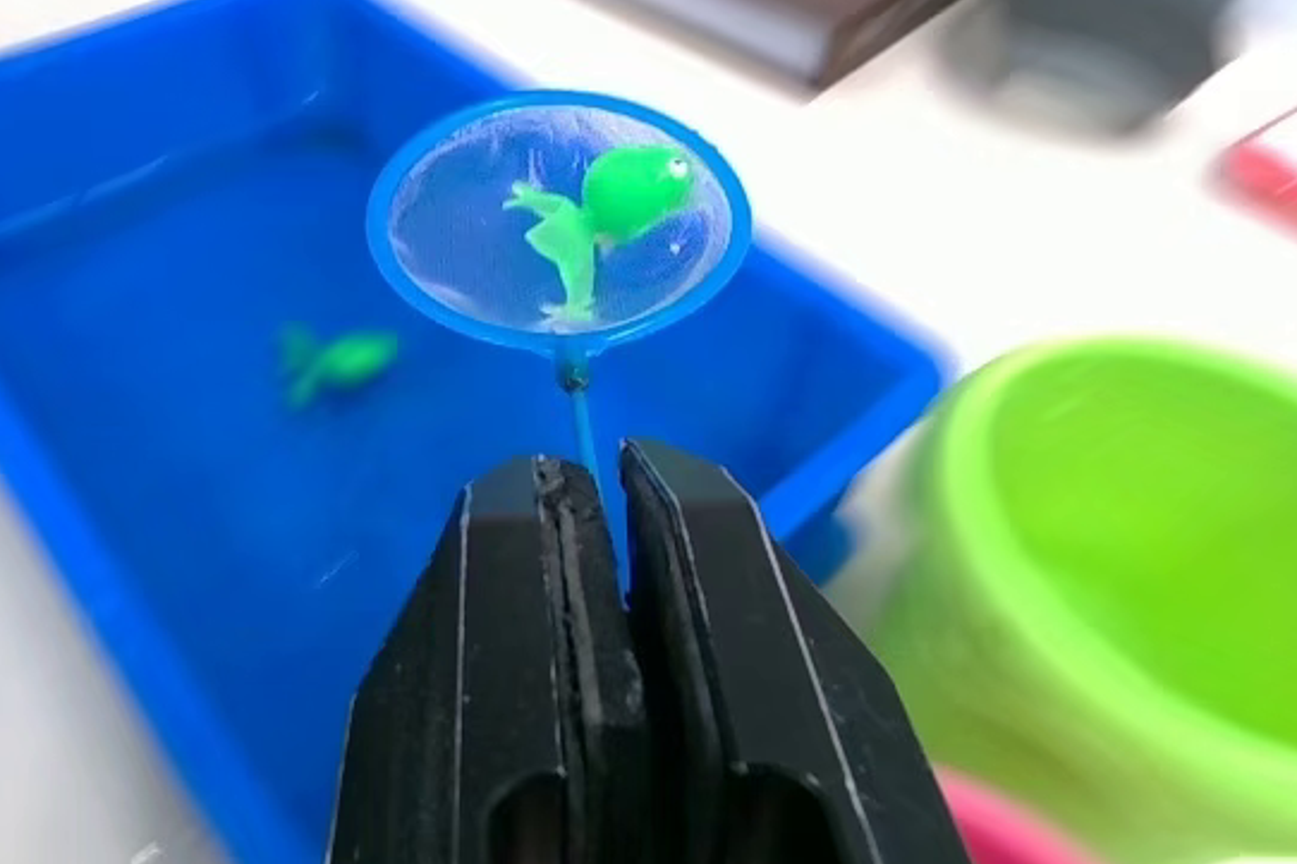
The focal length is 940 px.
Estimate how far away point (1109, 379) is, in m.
0.208
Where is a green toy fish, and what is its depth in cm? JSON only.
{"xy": [637, 185], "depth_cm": 18.2}
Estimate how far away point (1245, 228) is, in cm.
39.7
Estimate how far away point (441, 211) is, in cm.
18.2
